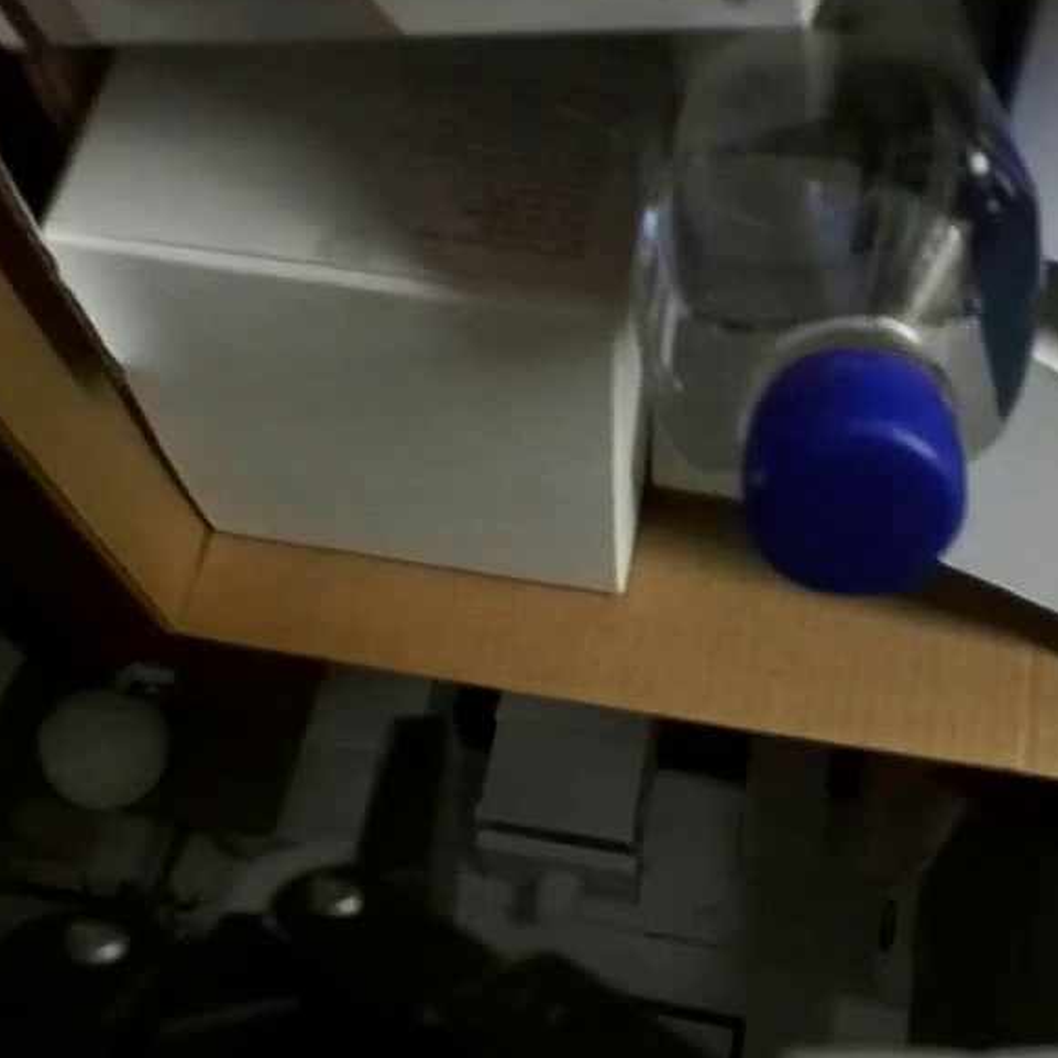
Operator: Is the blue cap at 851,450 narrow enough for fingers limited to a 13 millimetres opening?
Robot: No
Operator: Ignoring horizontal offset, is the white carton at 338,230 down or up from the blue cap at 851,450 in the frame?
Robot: up
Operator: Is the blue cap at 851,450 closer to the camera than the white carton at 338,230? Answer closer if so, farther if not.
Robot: closer
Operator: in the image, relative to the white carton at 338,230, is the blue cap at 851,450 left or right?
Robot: right
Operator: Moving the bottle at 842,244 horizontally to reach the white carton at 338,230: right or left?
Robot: left
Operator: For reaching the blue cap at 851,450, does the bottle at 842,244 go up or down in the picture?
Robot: down
